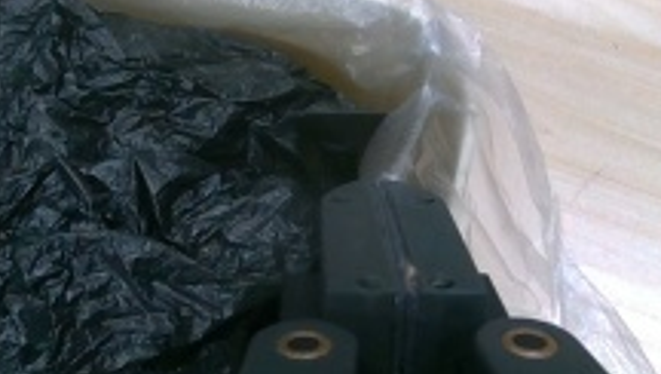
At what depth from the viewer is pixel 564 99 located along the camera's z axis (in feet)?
0.90

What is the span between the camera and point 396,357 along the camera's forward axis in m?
0.08

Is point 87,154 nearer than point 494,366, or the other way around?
point 494,366

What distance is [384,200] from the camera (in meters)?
0.11

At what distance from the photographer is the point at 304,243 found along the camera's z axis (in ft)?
0.42

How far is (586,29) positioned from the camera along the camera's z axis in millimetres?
283

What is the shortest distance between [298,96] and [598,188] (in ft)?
0.54

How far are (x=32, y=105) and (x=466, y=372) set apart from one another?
0.338ft

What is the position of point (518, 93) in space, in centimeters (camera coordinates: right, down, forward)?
(7.8, -3.9, 27.7)

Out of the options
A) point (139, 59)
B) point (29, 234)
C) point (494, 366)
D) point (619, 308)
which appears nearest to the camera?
point (494, 366)

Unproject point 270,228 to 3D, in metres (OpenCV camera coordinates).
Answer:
(-0.012, 0.008, 0.132)

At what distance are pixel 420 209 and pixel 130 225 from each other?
0.06 meters

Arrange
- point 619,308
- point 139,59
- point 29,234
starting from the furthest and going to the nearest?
point 619,308, point 139,59, point 29,234

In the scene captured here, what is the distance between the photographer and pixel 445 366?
8.0 cm

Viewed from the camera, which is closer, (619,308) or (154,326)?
(154,326)

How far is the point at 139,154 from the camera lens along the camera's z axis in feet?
0.43

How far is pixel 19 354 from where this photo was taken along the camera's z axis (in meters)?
0.12

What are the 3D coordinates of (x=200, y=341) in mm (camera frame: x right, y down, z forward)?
(-24, 29, 124)

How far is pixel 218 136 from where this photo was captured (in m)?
0.14

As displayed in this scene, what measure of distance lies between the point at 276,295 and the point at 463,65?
5.7 centimetres

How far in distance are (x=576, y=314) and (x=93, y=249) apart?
0.19 m

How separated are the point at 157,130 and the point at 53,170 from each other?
0.072 ft

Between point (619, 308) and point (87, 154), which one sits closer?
point (87, 154)
